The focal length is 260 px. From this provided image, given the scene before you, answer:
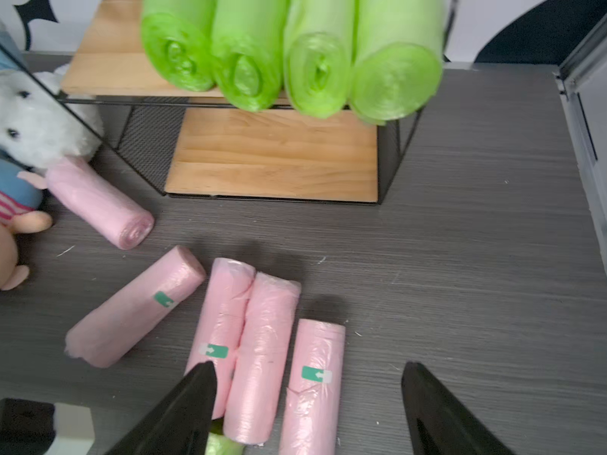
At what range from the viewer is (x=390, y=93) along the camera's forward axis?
146 millimetres

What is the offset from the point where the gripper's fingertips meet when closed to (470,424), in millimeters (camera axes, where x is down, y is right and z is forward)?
(-4, 39, -31)

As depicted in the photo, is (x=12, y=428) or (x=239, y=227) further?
(x=239, y=227)

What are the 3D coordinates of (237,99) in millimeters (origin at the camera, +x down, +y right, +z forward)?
(-79, -43, 171)

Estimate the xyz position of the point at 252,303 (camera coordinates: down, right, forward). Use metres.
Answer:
(0.071, -0.051, 0.256)

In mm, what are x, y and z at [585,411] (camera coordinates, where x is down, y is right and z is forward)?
(167, 275, 236)

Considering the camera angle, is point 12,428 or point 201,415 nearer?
point 201,415

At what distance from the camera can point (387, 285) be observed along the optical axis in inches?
11.51

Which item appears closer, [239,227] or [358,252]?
[358,252]

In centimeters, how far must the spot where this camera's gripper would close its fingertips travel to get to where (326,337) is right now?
15.3

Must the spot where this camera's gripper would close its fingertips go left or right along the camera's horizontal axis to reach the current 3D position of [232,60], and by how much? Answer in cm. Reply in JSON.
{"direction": "left", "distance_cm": 4.5}

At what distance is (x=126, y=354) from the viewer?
29.9cm

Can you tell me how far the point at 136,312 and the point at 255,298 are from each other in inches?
4.90

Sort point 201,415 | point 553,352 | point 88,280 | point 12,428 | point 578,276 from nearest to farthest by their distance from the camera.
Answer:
point 201,415 → point 12,428 → point 553,352 → point 578,276 → point 88,280

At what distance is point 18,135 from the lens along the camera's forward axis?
321mm

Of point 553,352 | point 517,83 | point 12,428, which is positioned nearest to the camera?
point 12,428

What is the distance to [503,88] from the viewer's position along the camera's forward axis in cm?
37.3

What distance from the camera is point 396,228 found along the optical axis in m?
0.31

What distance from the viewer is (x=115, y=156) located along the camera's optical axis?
0.39 meters

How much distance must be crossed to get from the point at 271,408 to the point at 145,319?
0.15 m

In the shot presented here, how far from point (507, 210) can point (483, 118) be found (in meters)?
0.14

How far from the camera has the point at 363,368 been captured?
267 millimetres

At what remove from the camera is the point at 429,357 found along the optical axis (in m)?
0.26

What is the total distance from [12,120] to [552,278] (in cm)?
64.6

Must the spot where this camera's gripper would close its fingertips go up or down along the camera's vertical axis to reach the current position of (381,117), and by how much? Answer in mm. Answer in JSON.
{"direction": "up", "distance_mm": 117}

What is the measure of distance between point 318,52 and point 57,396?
1.369ft

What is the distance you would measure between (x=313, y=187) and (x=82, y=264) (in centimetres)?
31.1
